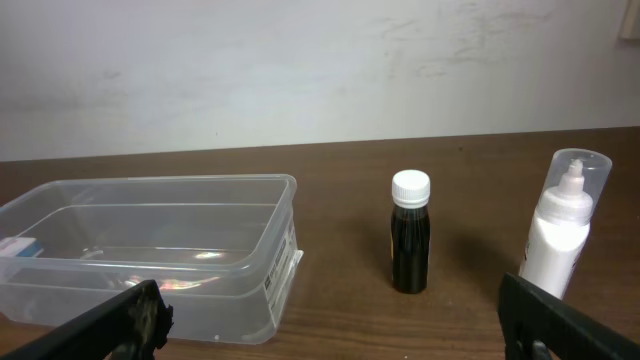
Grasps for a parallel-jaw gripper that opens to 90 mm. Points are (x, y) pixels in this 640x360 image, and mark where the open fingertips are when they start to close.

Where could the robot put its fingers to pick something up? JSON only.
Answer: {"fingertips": [[379, 209], [442, 211]]}

